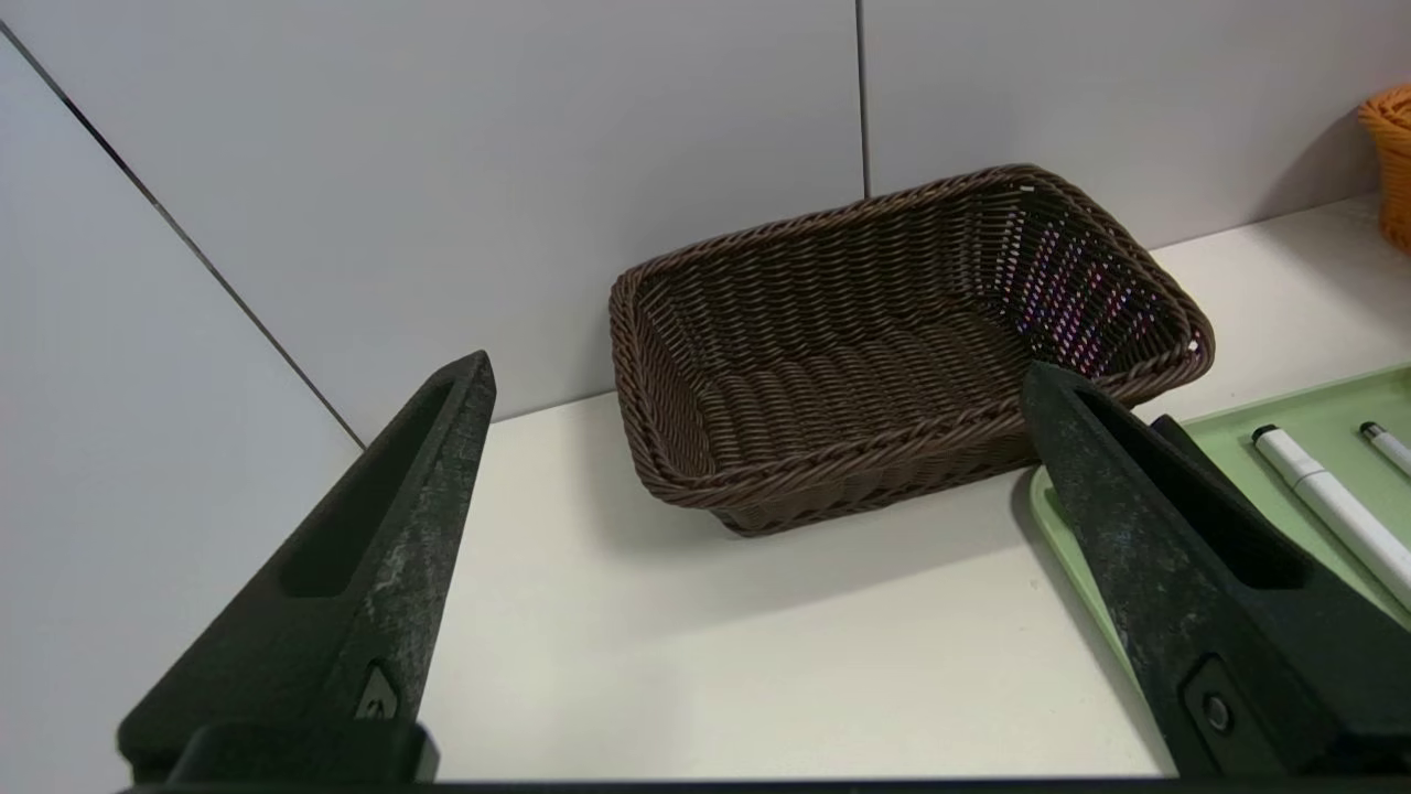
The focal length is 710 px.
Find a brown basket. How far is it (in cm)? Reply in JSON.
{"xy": [859, 452], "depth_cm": 34.1}
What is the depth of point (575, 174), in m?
0.42
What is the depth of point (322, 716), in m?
0.06
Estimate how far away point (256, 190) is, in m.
0.40
